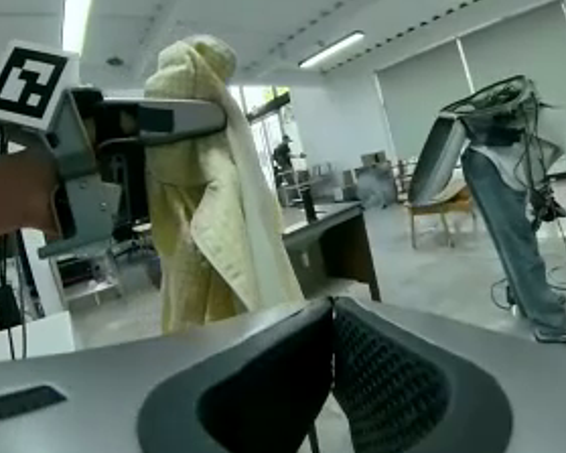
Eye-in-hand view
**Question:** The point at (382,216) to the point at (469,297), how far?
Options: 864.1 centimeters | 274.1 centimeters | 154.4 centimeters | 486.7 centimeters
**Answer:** 274.1 centimeters

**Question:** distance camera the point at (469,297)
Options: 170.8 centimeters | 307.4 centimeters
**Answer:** 170.8 centimeters

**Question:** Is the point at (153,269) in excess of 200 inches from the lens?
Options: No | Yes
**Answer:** No

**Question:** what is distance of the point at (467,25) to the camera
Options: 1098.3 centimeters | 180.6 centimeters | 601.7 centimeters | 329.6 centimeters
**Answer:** 329.6 centimeters

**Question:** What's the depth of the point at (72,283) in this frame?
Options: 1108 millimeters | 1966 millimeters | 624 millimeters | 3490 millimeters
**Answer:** 3490 millimeters

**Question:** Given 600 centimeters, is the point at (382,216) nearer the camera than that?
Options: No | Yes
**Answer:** Yes

